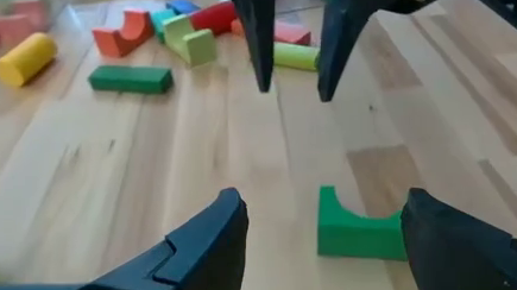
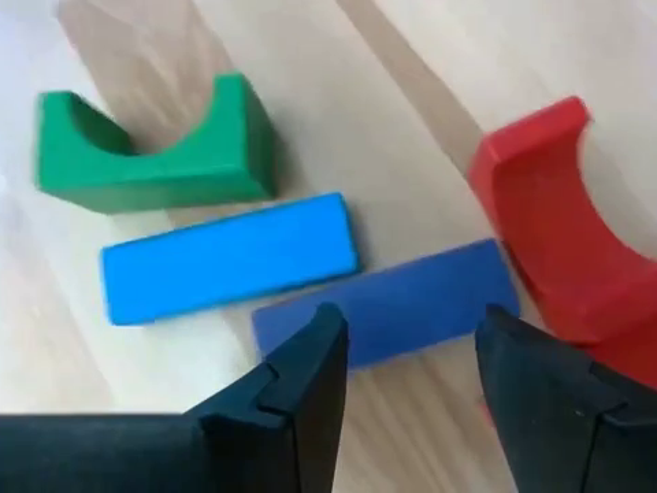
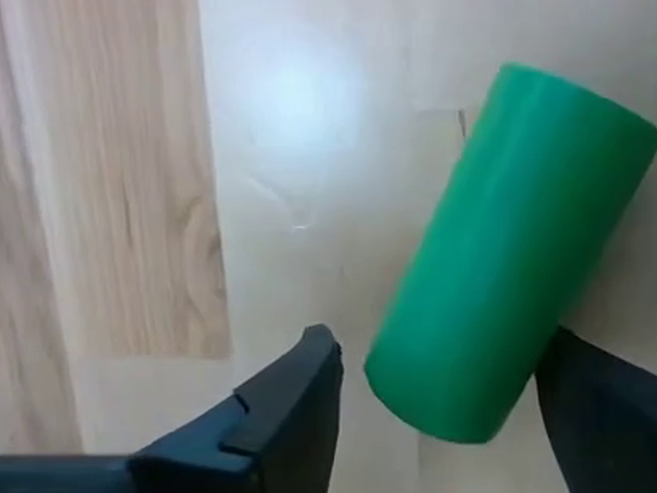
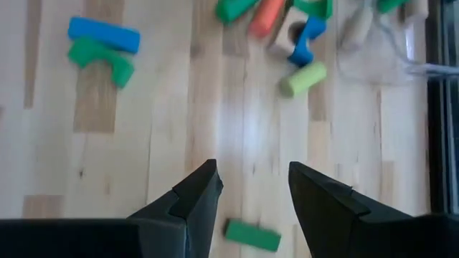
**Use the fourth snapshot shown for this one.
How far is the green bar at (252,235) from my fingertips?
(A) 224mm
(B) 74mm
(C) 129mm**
A

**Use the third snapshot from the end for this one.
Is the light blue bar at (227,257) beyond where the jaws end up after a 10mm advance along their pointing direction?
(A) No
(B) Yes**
B

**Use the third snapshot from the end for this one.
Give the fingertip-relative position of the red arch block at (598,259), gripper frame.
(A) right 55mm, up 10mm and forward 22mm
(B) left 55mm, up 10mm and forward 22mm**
A

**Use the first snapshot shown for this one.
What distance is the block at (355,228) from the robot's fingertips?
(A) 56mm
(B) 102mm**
B

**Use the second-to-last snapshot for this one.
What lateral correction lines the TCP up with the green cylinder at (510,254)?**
Right 8mm

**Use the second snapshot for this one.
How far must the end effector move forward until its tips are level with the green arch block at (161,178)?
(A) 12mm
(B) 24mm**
B

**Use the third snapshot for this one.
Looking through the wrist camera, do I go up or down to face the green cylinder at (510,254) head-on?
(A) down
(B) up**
B

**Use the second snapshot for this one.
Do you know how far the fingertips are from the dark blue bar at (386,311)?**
19mm

